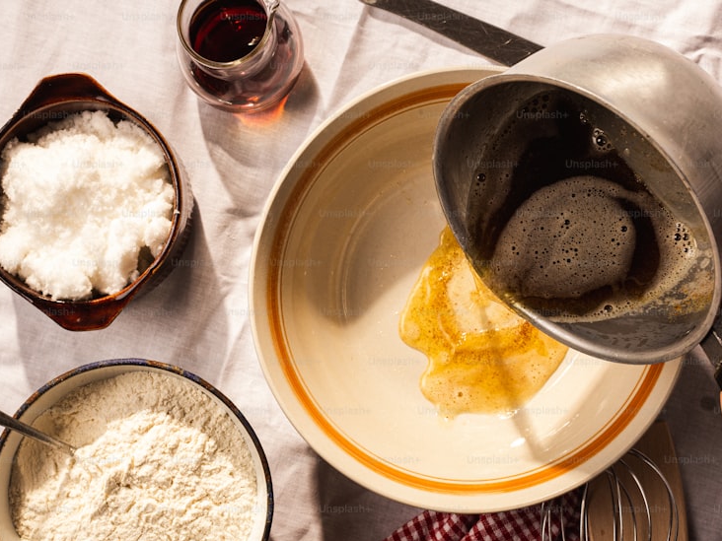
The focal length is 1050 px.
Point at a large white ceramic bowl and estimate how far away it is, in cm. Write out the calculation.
Pixel: (361, 352)
Edge pixels: (294, 159), (531, 502)
Size in pixels = √((531 − 294)² + (502 − 159)²) = 417 px
Physical size ≈ 23.5 cm
Depth = focal length × physical size ÷ size in pixels = 1050 × 23.5 ÷ 417 = 59.2 cm
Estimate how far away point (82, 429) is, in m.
0.597
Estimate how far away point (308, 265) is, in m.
0.604
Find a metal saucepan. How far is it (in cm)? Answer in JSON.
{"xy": [599, 192], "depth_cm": 54.7}
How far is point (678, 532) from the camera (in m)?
0.602
